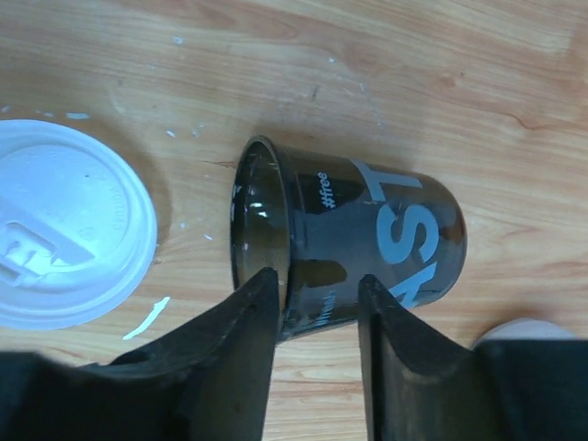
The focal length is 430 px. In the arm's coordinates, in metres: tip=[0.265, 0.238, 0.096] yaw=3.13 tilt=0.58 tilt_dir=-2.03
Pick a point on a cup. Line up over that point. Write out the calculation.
Cup: at (342, 219)
Where the gripper would land: (316, 278)
Gap right in the image ≈ 0.013 m
Gap up in the image ≈ 0.017 m
Image right, in the arm's axes = (cos(yaw), sin(yaw)) = (cos(3.13), sin(3.13)) = (-1.000, 0.012)
Image up, in the arm's axes = (-sin(yaw), cos(yaw)) = (-0.012, -1.000)
Move = gap right * image right + gap up * image up = 0.013 * (-1.000, 0.012) + 0.017 * (-0.012, -1.000) = (-0.013, -0.017) m
Goal = tip + move = (0.265, 0.238) + (-0.013, -0.017) = (0.252, 0.221) m
Length of the move = sqrt((-0.013)^2 + (-0.017)^2) = 0.021 m
Already lined up (within 0.02 m)? 0.021 >= 0.02, so no
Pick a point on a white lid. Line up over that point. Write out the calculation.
White lid: at (38, 219)
Where the gripper would land: (316, 278)
Gap right in the image ≈ -0.110 m
Gap up in the image ≈ 0.008 m
Image right, in the arm's axes = (cos(yaw), sin(yaw)) = (cos(3.13), sin(3.13)) = (-1.000, 0.012)
Image up, in the arm's axes = (-sin(yaw), cos(yaw)) = (-0.012, -1.000)
Move = gap right * image right + gap up * image up = -0.110 * (-1.000, 0.012) + 0.008 * (-0.012, -1.000) = (0.110, -0.009) m
Goal = tip + move = (0.265, 0.238) + (0.110, -0.009) = (0.375, 0.229) m
Length of the move = sqrt(0.110^2 + (-0.009)^2) = 0.110 m
Already lined up (within 0.02 m)? 0.110 >= 0.02, so no
